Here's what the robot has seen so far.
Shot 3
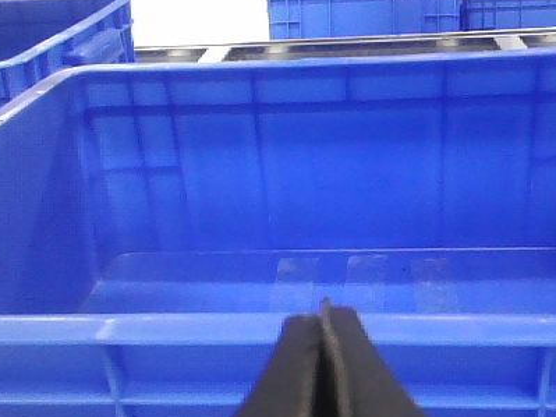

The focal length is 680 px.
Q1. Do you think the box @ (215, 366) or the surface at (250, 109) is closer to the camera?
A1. box @ (215, 366)

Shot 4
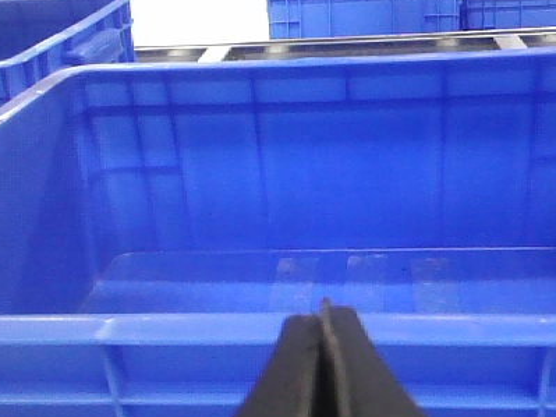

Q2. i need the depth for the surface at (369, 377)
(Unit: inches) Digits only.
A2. 3.6

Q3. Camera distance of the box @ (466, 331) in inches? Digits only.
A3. 8.3

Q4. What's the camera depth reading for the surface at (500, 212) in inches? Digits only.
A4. 20.7

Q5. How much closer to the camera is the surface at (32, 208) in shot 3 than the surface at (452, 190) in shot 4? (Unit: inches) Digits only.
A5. 2.7

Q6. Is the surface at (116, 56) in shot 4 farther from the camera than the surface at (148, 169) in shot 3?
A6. Yep.

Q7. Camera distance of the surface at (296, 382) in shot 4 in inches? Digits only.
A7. 3.5

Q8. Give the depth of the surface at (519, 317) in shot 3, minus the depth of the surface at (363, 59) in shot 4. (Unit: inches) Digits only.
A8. -10.7

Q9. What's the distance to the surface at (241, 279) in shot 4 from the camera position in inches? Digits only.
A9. 21.1

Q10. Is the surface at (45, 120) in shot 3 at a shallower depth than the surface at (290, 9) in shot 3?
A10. Yep.

